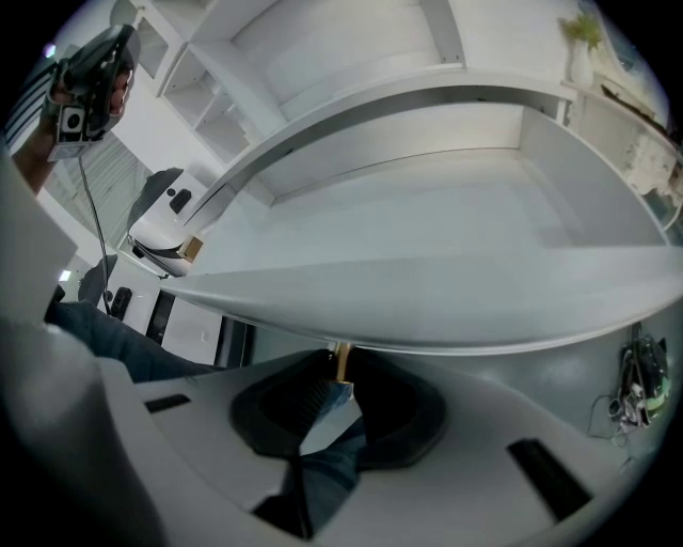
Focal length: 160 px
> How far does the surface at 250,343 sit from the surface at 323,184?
117.5 cm
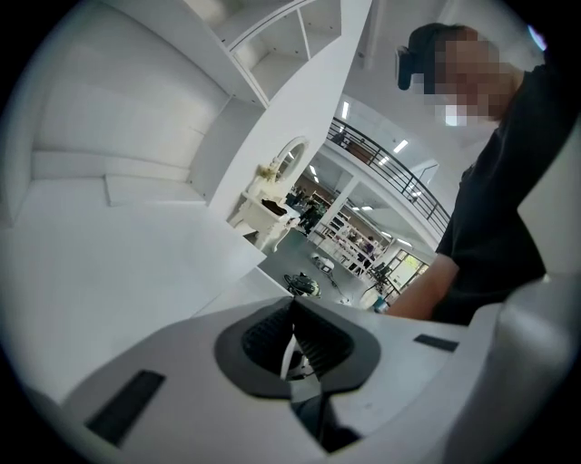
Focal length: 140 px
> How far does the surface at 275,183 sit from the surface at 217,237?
126.3 cm
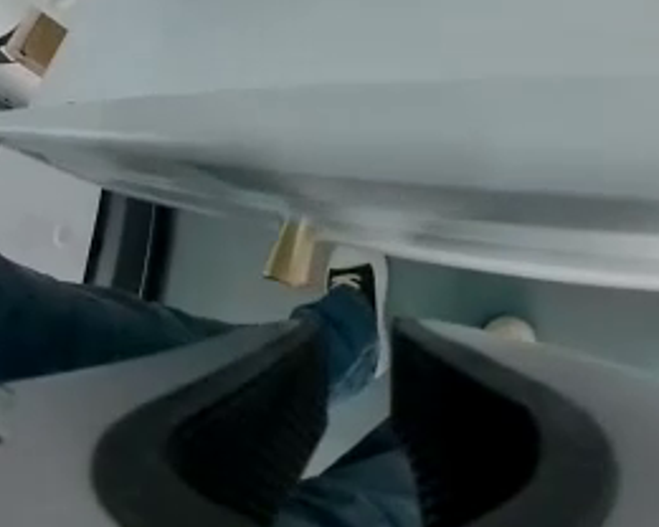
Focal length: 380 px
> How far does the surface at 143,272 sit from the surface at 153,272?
4.6 cm
